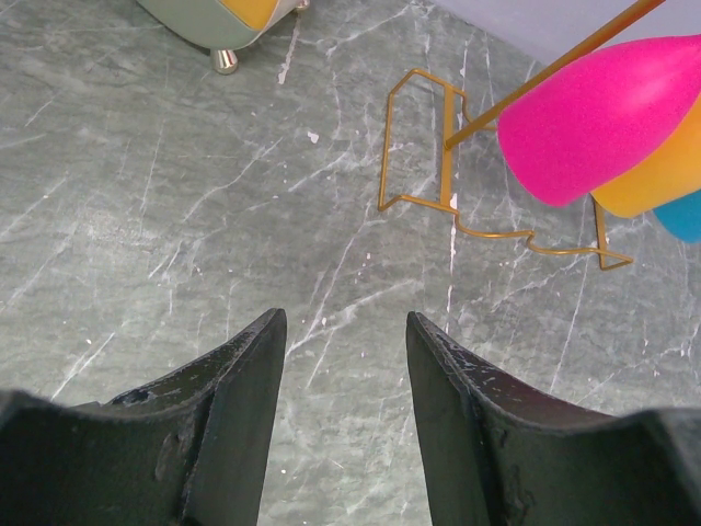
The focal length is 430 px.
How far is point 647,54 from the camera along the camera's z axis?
9.12 inches

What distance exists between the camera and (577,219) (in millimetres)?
581

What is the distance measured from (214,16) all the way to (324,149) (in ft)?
0.51

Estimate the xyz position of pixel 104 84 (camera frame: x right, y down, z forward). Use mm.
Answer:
(-213, -158, 369)

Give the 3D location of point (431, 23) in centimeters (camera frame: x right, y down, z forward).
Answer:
(10.7, -31.9, 55.9)

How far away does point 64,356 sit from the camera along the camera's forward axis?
0.31 meters

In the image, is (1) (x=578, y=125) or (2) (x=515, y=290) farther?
(2) (x=515, y=290)

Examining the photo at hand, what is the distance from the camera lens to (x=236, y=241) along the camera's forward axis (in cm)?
38.3

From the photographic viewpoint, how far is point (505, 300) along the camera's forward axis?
0.49 m

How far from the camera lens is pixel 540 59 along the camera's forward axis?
0.64m

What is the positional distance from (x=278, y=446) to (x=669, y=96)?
0.36 metres

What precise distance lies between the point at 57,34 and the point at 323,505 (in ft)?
1.51

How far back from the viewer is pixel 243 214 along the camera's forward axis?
39.2cm

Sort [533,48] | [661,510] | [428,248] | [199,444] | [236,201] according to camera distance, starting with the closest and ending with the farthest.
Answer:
[661,510], [199,444], [236,201], [428,248], [533,48]

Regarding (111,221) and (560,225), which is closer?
(111,221)

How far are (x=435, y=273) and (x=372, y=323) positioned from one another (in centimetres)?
9.6

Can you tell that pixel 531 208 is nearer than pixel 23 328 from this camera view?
No

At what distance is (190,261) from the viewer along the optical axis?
1.190 ft

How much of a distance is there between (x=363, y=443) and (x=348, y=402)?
0.04 meters

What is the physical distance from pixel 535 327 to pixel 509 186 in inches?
6.99

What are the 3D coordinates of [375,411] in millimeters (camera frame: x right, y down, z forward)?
(24, 135, 396)

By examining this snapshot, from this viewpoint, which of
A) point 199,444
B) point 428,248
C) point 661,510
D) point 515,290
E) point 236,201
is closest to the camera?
point 661,510

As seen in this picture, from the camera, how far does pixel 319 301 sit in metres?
0.40
